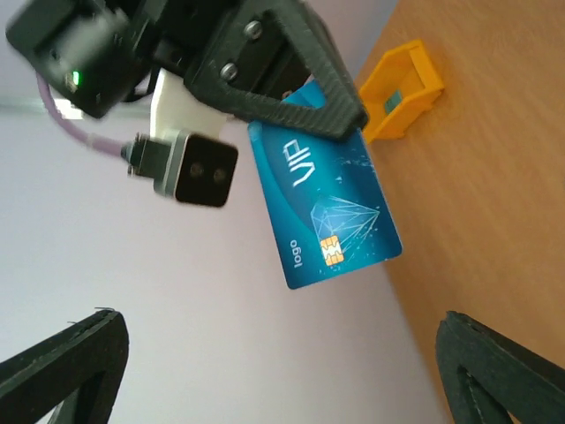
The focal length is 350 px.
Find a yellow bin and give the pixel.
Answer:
(402, 93)

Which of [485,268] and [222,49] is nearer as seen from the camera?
[222,49]

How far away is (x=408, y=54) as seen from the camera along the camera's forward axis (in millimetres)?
669

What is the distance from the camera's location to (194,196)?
0.203 metres

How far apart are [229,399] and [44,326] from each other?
332 millimetres

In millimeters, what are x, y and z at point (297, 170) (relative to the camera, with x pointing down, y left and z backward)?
(-17, -8, -153)

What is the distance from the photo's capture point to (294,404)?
614 millimetres

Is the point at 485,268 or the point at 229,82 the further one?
the point at 485,268

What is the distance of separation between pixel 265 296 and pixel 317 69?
615 mm

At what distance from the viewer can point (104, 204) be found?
0.720 m

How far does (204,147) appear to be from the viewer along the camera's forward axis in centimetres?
19.8

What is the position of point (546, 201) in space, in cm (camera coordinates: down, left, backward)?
(-1.1, -37.8, -48.4)

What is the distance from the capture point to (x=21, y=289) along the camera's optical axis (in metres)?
0.592

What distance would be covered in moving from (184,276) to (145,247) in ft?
0.331

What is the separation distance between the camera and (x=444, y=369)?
0.298 ft

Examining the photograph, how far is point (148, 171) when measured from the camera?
0.626 ft

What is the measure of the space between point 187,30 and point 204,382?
1.913 feet

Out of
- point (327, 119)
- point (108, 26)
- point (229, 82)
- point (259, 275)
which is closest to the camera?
point (327, 119)
